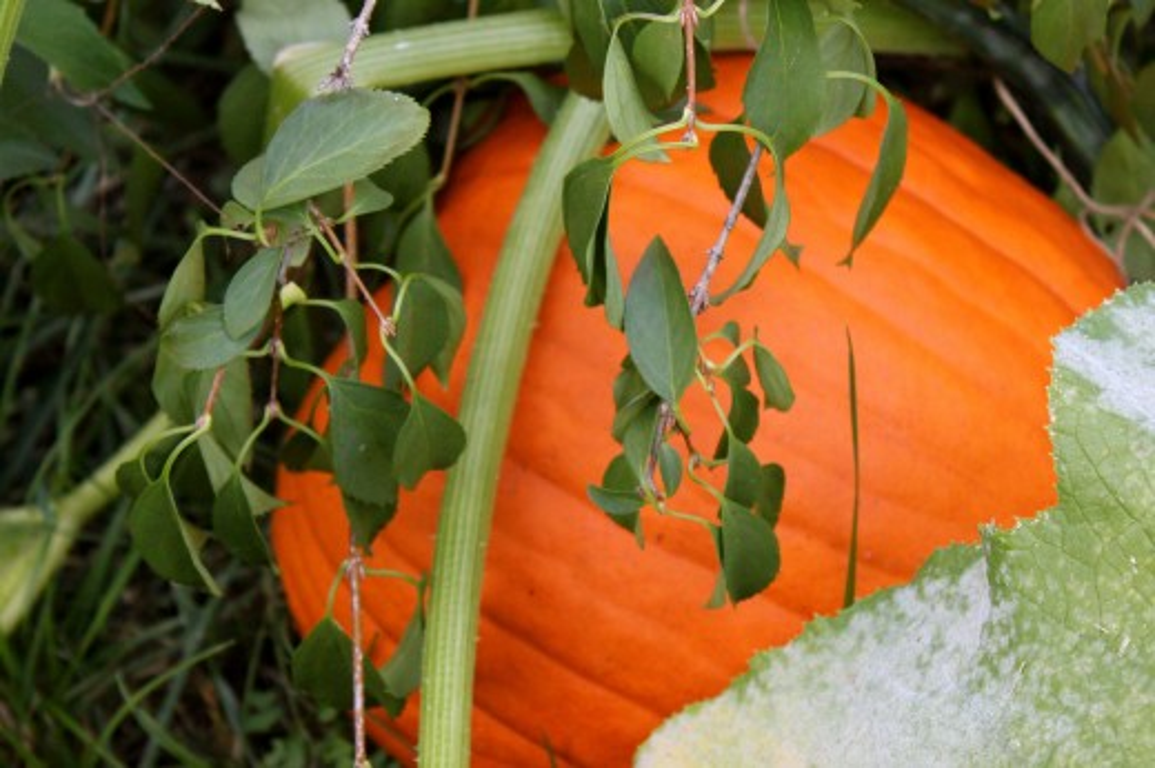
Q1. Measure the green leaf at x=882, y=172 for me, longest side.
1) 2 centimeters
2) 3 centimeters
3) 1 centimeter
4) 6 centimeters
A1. 4)

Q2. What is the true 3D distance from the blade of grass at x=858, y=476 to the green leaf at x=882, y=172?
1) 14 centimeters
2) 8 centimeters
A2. 1)

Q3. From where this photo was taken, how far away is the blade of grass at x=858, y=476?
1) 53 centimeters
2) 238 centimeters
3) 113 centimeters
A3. 3)

